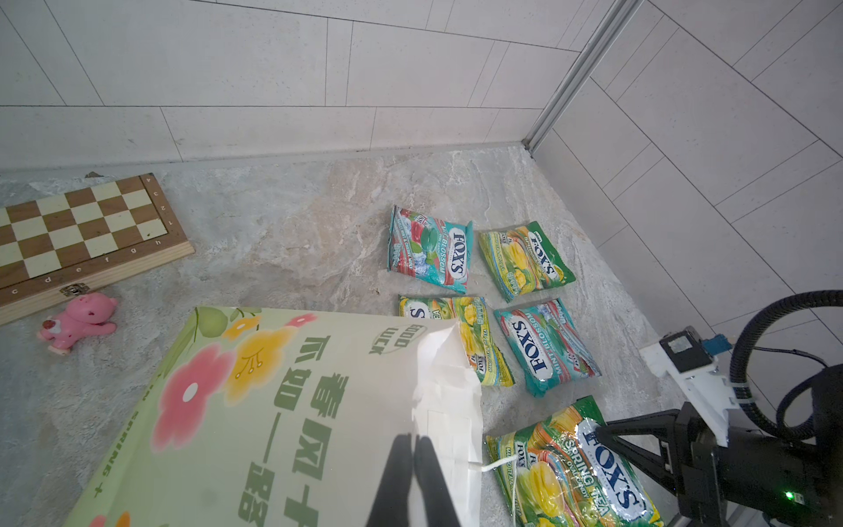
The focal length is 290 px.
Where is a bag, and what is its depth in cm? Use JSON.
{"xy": [528, 268], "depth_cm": 55.4}
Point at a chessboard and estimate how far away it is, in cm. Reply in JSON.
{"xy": [89, 236], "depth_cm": 34.6}
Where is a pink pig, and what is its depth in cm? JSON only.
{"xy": [89, 310], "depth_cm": 31.1}
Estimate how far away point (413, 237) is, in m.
0.496
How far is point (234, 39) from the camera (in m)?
0.399
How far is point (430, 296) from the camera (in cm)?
48.4
